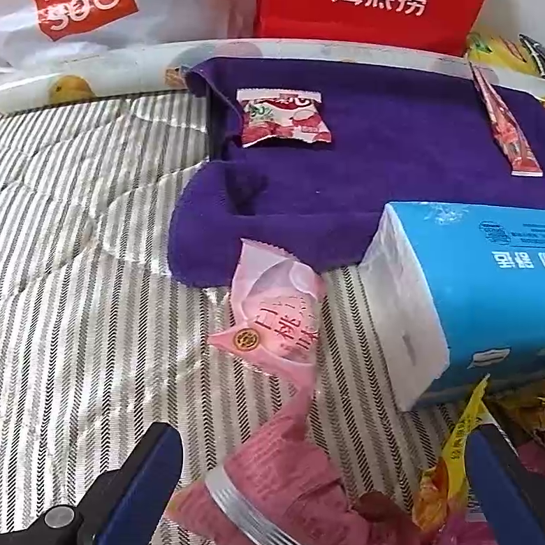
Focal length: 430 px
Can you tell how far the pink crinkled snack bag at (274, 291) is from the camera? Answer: 193 millimeters.
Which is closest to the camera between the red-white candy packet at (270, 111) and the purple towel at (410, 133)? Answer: The red-white candy packet.
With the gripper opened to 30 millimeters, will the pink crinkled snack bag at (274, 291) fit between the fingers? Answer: No.
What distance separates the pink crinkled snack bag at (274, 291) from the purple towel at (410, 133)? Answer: 218 millimeters.
